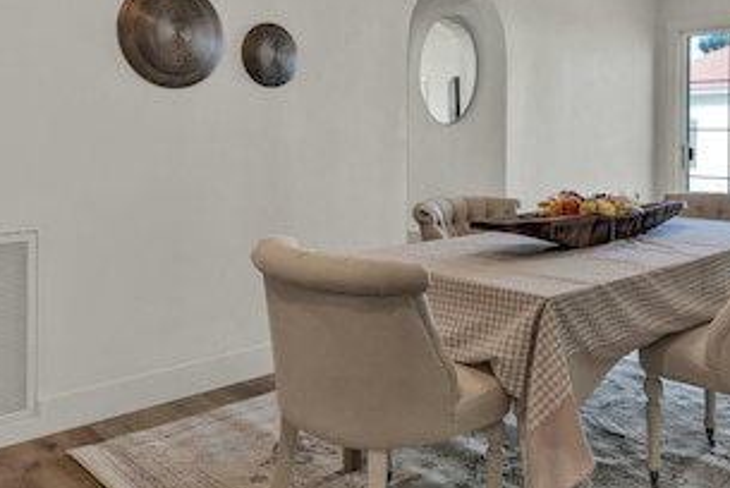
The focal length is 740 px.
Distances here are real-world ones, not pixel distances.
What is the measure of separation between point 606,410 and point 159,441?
1.75 meters

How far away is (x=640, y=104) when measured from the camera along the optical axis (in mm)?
5665

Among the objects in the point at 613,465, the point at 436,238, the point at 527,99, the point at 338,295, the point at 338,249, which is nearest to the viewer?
the point at 338,295

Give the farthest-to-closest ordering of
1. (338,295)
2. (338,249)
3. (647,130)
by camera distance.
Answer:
(647,130), (338,249), (338,295)

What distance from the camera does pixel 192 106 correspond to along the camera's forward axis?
3279mm

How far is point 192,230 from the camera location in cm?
336

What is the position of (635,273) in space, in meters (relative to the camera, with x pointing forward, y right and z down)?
(2.13, 0.80, 0.08)

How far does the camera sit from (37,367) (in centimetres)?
302

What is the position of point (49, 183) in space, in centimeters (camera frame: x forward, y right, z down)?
(296, -120, -25)

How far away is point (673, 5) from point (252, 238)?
4106 mm

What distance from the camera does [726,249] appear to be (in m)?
2.53

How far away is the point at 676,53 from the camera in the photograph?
5645 millimetres

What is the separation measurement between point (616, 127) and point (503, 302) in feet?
13.1

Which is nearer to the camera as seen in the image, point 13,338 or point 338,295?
point 338,295

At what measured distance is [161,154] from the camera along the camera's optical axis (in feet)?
10.6

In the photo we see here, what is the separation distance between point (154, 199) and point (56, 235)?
40 centimetres

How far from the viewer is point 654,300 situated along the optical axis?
2205mm

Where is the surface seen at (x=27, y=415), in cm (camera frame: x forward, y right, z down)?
(302, -124, 61)

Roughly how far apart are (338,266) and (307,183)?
205 centimetres

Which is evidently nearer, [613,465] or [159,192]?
[613,465]

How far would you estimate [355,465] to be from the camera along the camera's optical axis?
8.68 feet

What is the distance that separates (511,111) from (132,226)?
2506 mm

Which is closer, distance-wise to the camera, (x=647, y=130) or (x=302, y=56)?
(x=302, y=56)
